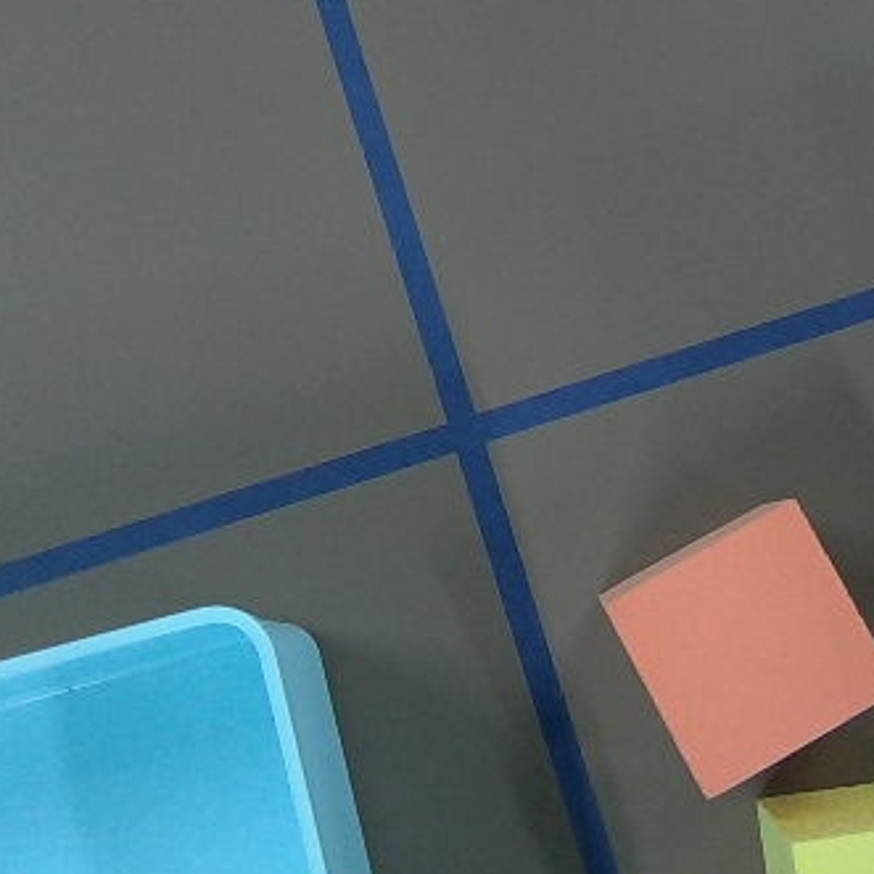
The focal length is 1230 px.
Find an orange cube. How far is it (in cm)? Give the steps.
Location: (753, 653)
Edge pixels: (693, 545), (804, 744)
Span in the image = √((804 − 693)² + (744 − 545)²) = 228 px
Real span ≈ 6.2 cm
Distance = focal length × real span / span in the image = 1230 × 6.2 / 228 = 33.4 cm
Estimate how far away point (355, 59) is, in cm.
42.2
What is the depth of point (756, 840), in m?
0.39
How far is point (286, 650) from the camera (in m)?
0.33
